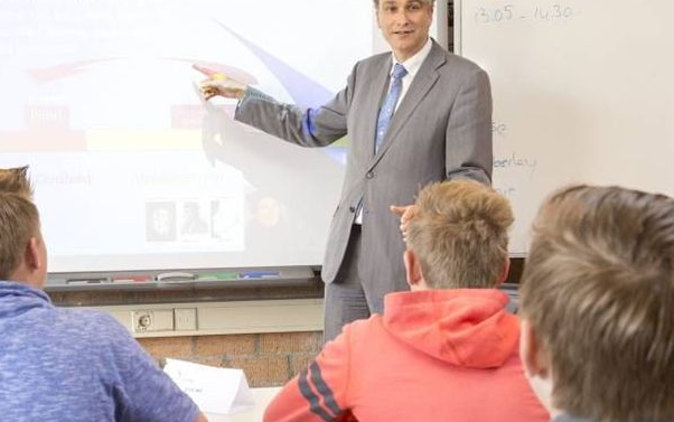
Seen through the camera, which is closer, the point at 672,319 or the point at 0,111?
the point at 672,319

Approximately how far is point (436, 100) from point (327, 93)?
49cm

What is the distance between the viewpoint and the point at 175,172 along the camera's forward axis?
316 cm

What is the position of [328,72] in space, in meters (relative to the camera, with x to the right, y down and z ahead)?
(-0.03, -0.48, 3.30)

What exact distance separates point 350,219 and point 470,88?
543mm

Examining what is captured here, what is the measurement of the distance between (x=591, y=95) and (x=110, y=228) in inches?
69.2

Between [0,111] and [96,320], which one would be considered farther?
[0,111]

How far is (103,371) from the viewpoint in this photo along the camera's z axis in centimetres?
143

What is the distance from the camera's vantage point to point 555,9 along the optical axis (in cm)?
341

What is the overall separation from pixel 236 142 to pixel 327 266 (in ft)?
1.82

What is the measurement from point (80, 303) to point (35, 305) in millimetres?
1826

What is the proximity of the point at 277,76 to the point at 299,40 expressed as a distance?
0.14 meters

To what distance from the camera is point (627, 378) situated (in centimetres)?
83

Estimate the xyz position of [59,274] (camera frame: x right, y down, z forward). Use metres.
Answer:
(-0.93, 0.21, 3.08)

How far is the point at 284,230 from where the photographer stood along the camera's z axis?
10.8 ft

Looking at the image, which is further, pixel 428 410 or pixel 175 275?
pixel 175 275

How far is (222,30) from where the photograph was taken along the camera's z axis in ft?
10.5

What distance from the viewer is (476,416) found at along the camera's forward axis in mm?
1441

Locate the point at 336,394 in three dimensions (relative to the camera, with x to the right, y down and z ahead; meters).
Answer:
(0.00, 0.32, 1.63)

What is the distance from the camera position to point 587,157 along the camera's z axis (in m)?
3.47

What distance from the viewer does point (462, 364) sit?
4.85 feet

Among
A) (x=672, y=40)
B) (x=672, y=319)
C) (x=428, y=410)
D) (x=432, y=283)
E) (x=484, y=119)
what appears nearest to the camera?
(x=672, y=319)

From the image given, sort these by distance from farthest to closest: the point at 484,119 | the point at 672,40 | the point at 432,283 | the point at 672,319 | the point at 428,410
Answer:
the point at 672,40 > the point at 484,119 > the point at 432,283 > the point at 428,410 > the point at 672,319
